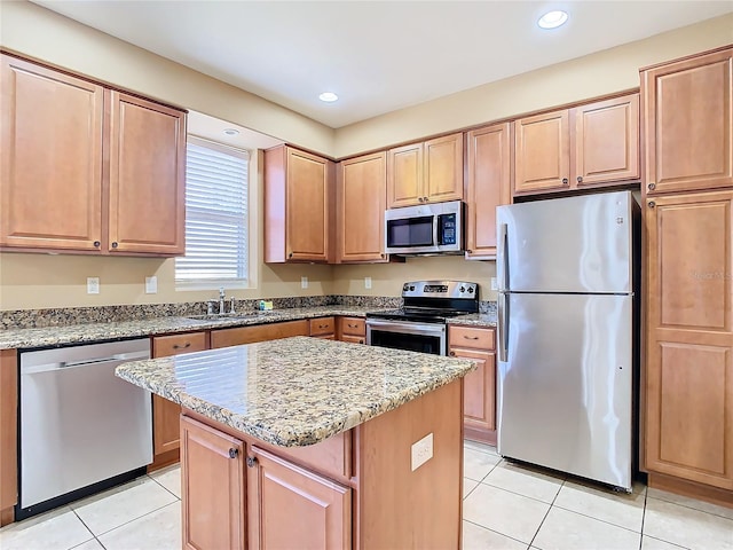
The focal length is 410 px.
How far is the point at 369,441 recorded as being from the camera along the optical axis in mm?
1029

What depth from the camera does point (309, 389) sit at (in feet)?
3.70

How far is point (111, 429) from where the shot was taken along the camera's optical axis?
2.25 m

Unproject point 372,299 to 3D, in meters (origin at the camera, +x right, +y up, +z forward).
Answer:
(0.06, -0.25, 4.17)

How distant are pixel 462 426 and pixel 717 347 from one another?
1611 mm

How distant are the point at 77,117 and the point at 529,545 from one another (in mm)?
3240

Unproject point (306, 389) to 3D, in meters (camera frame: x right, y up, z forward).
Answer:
(-0.17, -0.32, 1.13)

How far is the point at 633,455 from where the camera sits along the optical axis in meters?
2.39

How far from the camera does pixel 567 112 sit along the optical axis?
2779 millimetres

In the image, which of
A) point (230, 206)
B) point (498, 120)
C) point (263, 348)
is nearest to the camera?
point (263, 348)

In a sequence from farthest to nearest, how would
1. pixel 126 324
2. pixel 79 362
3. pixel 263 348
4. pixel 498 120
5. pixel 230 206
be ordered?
pixel 230 206 > pixel 498 120 > pixel 126 324 > pixel 79 362 > pixel 263 348

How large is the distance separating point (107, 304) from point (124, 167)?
0.91m

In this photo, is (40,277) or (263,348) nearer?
(263,348)

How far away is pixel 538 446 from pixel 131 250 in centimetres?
284

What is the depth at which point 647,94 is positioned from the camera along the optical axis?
228cm

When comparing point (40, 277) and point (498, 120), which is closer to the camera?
point (40, 277)

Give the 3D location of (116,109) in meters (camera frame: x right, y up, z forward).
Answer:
(-1.54, 1.02, 2.49)

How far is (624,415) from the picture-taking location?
2.23 m

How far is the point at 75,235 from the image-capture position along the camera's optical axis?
234 cm

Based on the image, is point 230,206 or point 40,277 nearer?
point 40,277

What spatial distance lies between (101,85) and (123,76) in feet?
0.49

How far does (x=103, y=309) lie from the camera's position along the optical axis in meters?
2.68

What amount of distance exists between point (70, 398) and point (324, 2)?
8.11ft
